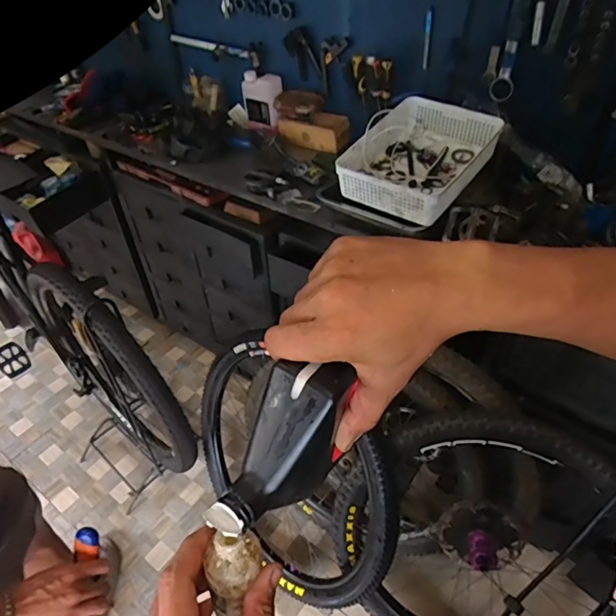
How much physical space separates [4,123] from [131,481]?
5.436 ft

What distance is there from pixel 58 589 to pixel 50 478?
120.1cm

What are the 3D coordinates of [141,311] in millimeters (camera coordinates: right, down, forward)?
(-786, 19, 2226)

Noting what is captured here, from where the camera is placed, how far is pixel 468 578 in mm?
1231

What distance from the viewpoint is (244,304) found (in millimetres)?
1607

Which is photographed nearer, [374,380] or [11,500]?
[374,380]

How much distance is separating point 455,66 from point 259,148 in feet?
1.98

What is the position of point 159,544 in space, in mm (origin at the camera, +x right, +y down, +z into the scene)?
(-457, 729, 1443)

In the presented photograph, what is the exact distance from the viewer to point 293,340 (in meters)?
0.30

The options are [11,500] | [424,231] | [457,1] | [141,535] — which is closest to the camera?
[11,500]

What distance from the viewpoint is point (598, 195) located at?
1085 millimetres

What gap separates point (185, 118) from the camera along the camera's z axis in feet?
5.00

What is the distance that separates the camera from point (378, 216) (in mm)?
1052

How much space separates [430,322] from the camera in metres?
0.29

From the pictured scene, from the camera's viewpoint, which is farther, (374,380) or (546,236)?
(546,236)

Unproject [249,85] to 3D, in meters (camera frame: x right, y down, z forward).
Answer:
(-0.185, -0.705, 1.509)

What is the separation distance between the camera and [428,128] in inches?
46.48

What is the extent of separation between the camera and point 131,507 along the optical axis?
1.51 meters

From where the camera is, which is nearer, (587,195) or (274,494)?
(274,494)

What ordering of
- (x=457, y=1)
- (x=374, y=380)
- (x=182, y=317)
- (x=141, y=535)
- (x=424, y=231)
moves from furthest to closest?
(x=182, y=317), (x=141, y=535), (x=457, y=1), (x=424, y=231), (x=374, y=380)

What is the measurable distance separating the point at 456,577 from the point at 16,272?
154.4cm

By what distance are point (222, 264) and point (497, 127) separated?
34.34 inches

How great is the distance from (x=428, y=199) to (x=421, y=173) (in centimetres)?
18.0
